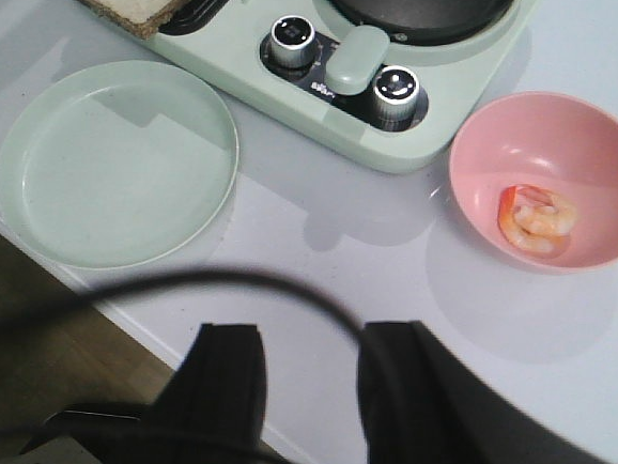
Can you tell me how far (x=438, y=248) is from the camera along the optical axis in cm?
39.8

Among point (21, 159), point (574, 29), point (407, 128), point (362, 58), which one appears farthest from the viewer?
point (574, 29)

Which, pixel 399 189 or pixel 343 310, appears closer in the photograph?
pixel 343 310

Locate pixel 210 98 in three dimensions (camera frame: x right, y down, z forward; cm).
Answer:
(-8.0, -10.8, 42.5)

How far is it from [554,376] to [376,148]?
0.195m

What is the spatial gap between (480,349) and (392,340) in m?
0.297

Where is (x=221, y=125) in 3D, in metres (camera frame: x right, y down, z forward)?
(-0.071, -0.086, 0.424)

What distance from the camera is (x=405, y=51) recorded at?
0.390 metres

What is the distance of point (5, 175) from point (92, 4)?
14.7 cm

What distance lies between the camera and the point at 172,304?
0.380 metres

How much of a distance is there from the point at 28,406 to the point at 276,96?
1055 mm

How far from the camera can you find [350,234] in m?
0.401

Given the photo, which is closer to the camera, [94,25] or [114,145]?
[114,145]

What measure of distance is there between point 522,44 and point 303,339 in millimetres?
324

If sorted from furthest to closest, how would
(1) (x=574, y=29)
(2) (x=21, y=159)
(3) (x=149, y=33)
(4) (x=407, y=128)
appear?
(1) (x=574, y=29)
(2) (x=21, y=159)
(3) (x=149, y=33)
(4) (x=407, y=128)

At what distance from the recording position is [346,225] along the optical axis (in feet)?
1.327

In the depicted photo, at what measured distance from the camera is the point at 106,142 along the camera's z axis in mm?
427

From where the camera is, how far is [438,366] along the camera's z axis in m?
0.086

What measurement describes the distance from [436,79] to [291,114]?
0.356 feet

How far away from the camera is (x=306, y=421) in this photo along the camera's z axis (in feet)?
1.152

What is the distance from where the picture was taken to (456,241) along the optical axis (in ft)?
1.312

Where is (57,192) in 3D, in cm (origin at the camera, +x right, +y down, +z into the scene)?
(-19.7, -3.1, 41.1)

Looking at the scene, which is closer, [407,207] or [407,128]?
[407,128]
